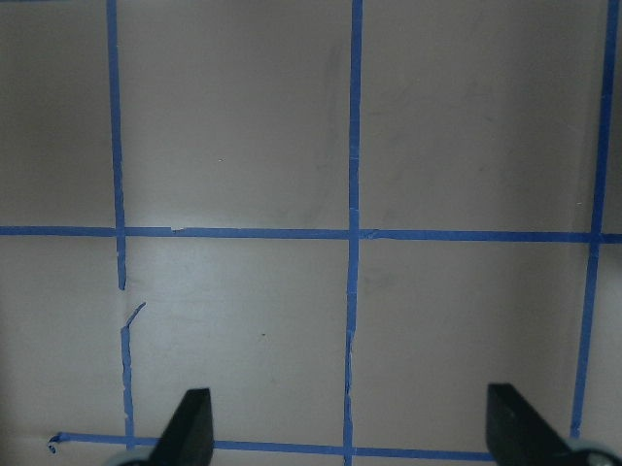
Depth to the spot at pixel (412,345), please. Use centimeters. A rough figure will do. 48
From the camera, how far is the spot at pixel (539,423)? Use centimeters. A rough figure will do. 12
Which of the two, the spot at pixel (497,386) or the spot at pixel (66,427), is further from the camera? spot at pixel (66,427)
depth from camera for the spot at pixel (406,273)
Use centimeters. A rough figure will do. 46
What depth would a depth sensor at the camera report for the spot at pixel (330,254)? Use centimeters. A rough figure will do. 47
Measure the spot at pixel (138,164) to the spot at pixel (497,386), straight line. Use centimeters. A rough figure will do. 42
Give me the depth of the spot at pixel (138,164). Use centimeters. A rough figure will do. 47
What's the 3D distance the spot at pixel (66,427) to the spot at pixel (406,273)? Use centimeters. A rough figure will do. 43
